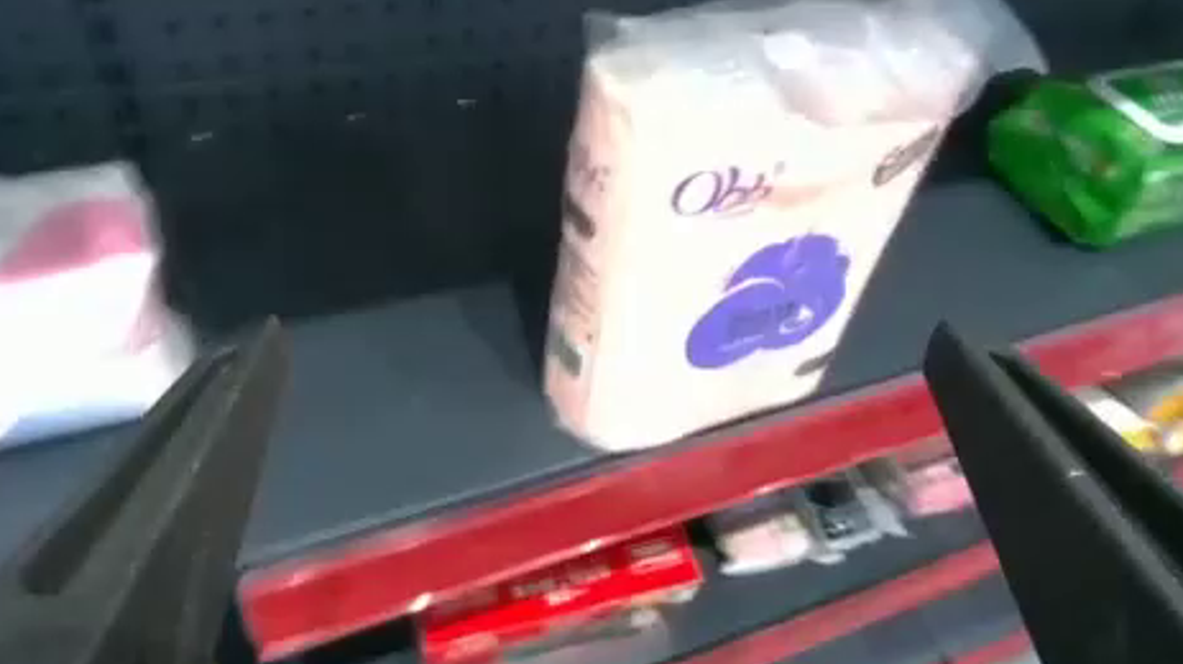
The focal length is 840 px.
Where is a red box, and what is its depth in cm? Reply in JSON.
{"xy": [637, 573], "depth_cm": 70.0}
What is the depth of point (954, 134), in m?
0.638
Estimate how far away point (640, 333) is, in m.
0.355
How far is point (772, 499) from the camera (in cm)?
85.8
